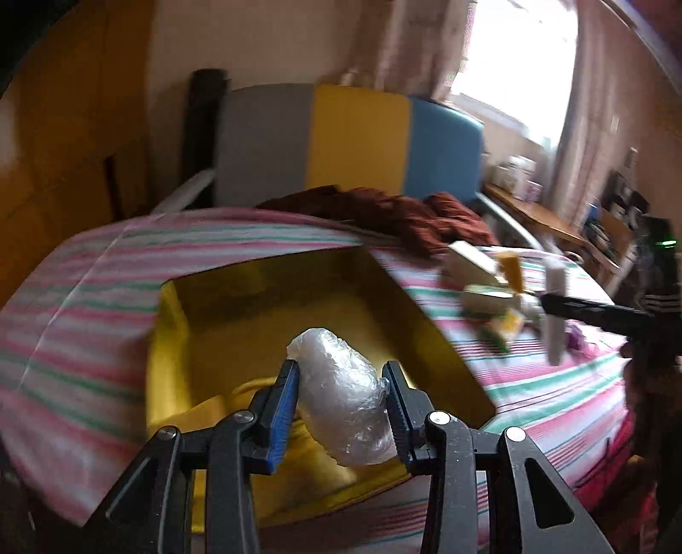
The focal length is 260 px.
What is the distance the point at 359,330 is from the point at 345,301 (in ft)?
0.17

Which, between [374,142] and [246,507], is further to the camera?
[374,142]

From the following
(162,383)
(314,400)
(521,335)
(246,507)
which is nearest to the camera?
(246,507)

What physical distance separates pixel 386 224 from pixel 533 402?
0.39m

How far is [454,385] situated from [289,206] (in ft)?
1.96

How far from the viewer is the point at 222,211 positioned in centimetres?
52.0

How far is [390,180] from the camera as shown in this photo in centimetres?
93.9

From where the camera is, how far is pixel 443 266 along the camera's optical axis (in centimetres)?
43.8

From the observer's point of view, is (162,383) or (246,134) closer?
(162,383)

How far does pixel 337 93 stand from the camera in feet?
2.52

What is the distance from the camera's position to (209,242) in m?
0.43

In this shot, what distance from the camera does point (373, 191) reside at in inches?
19.81

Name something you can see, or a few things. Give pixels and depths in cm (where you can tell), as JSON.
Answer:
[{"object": "open gold box", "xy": [179, 324], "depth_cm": 28.3}, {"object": "striped bedsheet", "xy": [85, 298]}]

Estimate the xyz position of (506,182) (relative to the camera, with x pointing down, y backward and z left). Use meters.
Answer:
(-0.650, -1.139, -0.932)

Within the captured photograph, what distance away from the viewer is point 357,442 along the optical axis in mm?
107

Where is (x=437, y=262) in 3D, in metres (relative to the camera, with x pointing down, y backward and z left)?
(-0.067, -0.462, -0.182)

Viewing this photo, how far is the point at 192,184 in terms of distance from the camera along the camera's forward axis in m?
0.73

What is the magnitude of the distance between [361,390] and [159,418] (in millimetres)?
175
